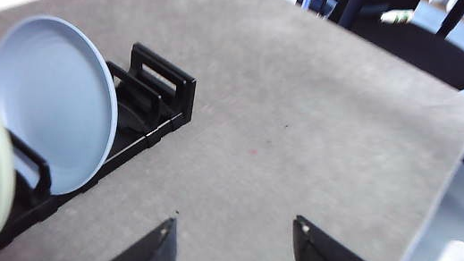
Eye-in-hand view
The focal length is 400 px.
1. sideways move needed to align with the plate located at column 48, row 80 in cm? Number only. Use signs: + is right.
-22.1
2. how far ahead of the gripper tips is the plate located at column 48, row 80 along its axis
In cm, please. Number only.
36.6
